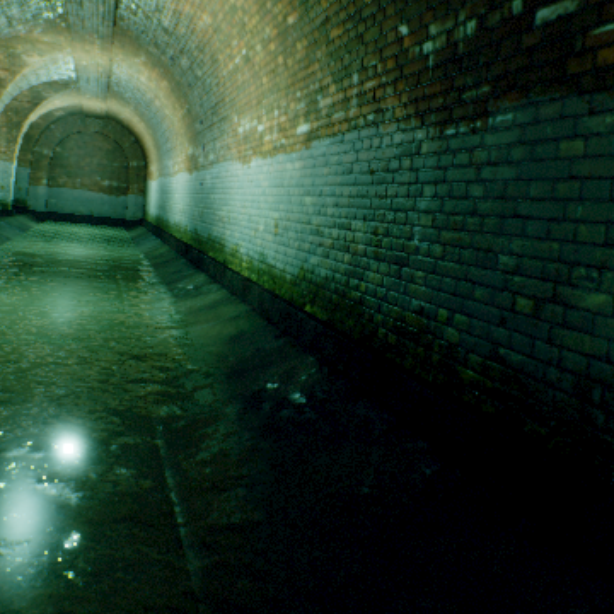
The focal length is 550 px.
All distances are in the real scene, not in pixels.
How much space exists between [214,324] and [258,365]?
5.52ft

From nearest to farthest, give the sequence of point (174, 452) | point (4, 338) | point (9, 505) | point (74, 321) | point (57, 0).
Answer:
point (9, 505), point (174, 452), point (4, 338), point (74, 321), point (57, 0)

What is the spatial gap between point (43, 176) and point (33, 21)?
14.2 m

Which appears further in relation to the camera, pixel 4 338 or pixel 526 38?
pixel 4 338

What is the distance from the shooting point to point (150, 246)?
49.5 ft

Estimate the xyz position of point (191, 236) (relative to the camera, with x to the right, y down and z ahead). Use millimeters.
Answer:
(-2480, -1588, 11797)

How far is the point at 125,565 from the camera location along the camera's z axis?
2.58 meters

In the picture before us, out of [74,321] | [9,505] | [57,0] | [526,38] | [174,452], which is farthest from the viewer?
[57,0]

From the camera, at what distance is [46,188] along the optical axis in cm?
2299

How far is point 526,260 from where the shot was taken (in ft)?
8.49

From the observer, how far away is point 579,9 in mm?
2234

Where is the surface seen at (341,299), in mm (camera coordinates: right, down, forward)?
(294, -87, 4544)

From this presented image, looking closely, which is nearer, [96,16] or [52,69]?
[96,16]

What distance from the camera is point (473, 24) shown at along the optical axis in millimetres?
2895

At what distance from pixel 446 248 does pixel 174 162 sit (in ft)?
42.9

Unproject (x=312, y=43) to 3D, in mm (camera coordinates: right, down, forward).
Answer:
(57, -2555, 5021)

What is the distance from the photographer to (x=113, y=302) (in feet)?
27.5

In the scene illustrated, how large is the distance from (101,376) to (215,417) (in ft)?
5.32

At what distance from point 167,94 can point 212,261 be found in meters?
5.83

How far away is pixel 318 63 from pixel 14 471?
13.4 ft

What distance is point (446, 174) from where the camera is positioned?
3189mm

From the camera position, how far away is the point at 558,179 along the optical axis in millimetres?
2390

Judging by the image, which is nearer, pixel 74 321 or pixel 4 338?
pixel 4 338
